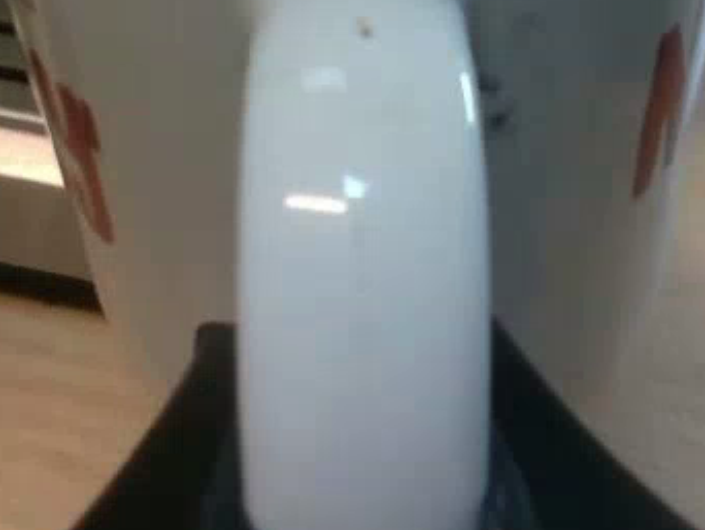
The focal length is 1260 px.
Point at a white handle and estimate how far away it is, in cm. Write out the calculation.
Location: (363, 269)
Opposite edges: (240, 255), (487, 255)
Size in the image = 487 - 240 = 247 px
True size ≈ 1.7 cm
Distance from the camera = focal length · true size / size in the image = 1260 · 1.7 / 247 = 8.7 cm
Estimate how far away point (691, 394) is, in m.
0.33
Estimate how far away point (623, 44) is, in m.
0.13
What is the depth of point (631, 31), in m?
0.13
